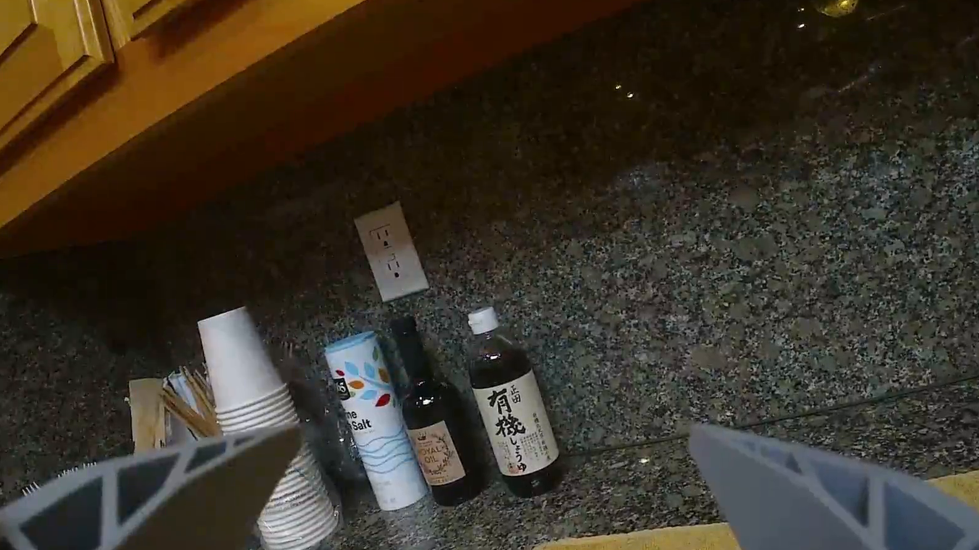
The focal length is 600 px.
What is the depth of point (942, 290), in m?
0.535
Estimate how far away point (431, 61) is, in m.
0.570
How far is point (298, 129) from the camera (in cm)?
64.9
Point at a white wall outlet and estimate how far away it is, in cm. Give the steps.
Pixel: (385, 237)
Edges: (376, 210), (405, 294)
Span in pixels = √((405 − 376)² + (294 − 210)²) = 89 px
Actual span ≈ 11.0 cm
Distance = focal length × actual span / span in pixels = 600 × 11.0 / 89 = 74.2 cm
